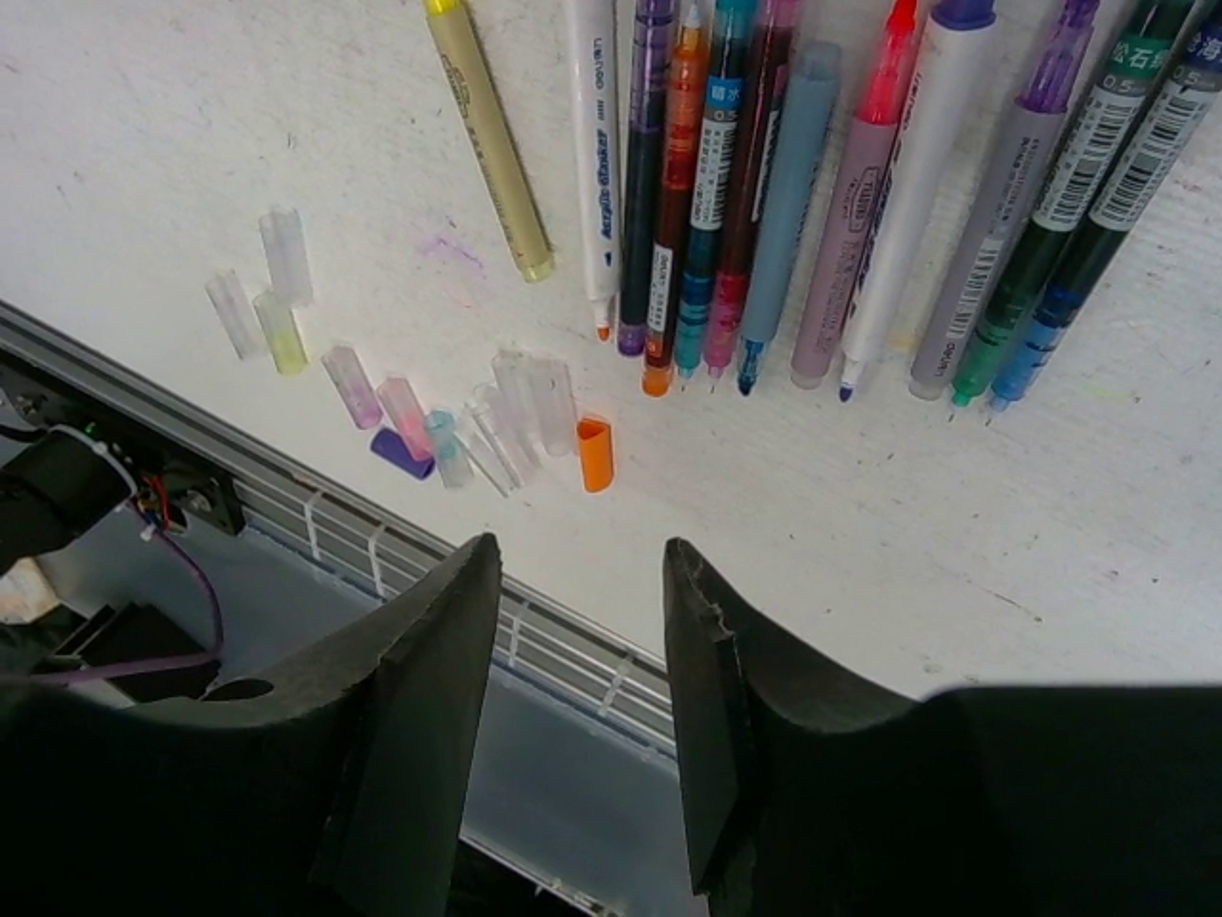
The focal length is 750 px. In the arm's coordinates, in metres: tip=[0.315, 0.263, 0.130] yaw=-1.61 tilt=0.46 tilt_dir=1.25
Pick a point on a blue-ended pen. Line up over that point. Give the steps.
Blue-ended pen: pixel (816, 71)
Going straight down, the gripper lands at: (747, 302)
Error right in the image ≈ 0.008 m
Error up in the image ≈ 0.063 m
Image right, in the arm's axes = (cos(yaw), sin(yaw)) = (cos(-1.61), sin(-1.61)) = (-0.039, -0.999)
Image up, in the arm's axes = (-sin(yaw), cos(yaw)) = (0.999, -0.039)
Move = error right × image right + error up × image up = 0.008 × (-0.039, -0.999) + 0.063 × (0.999, -0.039) = (0.063, -0.010) m
Target = tip + move = (0.315, 0.263) + (0.063, -0.010) = (0.378, 0.253) m
Distance to move = √(0.063² + (-0.010)²) = 0.064 m
Lined up already (within 0.02 m)? 0.064 ≥ 0.02, so no
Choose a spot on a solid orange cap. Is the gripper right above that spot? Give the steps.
Solid orange cap: pixel (592, 430)
Going straight down, the gripper lands at: (747, 302)
Error right in the image ≈ -0.056 m
Error up in the image ≈ -0.076 m
Image right, in the arm's axes = (cos(yaw), sin(yaw)) = (cos(-1.61), sin(-1.61)) = (-0.039, -0.999)
Image up, in the arm's axes = (-sin(yaw), cos(yaw)) = (0.999, -0.039)
Move = error right × image right + error up × image up = -0.056 × (-0.039, -0.999) + (-0.076) × (0.999, -0.039) = (-0.074, 0.059) m
Target = tip + move = (0.315, 0.263) + (-0.074, 0.059) = (0.241, 0.322) m
Distance to move = √((-0.074)² + 0.059²) = 0.095 m
Lined up (within 0.02 m)? 0.095 ≥ 0.02, so no
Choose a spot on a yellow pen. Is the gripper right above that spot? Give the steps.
Yellow pen: pixel (493, 144)
Going straight down, the gripper lands at: (747, 302)
Error right in the image ≈ -0.082 m
Error up in the image ≈ 0.033 m
Image right, in the arm's axes = (cos(yaw), sin(yaw)) = (cos(-1.61), sin(-1.61)) = (-0.039, -0.999)
Image up, in the arm's axes = (-sin(yaw), cos(yaw)) = (0.999, -0.039)
Move = error right × image right + error up × image up = -0.082 × (-0.039, -0.999) + 0.033 × (0.999, -0.039) = (0.036, 0.081) m
Target = tip + move = (0.315, 0.263) + (0.036, 0.081) = (0.351, 0.344) m
Distance to move = √(0.036² + 0.081²) = 0.089 m
Lined up (within 0.02 m)? 0.089 ≥ 0.02, so no
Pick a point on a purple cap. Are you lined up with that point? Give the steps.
Purple cap: pixel (388, 444)
Going straight down, the gripper lands at: (747, 302)
Error right in the image ≈ -0.163 m
Error up in the image ≈ -0.122 m
Image right, in the arm's axes = (cos(yaw), sin(yaw)) = (cos(-1.61), sin(-1.61)) = (-0.039, -0.999)
Image up, in the arm's axes = (-sin(yaw), cos(yaw)) = (0.999, -0.039)
Move = error right × image right + error up × image up = -0.163 × (-0.039, -0.999) + (-0.122) × (0.999, -0.039) = (-0.116, 0.168) m
Target = tip + move = (0.315, 0.263) + (-0.116, 0.168) = (0.199, 0.431) m
Distance to move = √((-0.116)² + 0.168²) = 0.204 m
Lined up (within 0.02 m)? 0.204 ≥ 0.02, so no
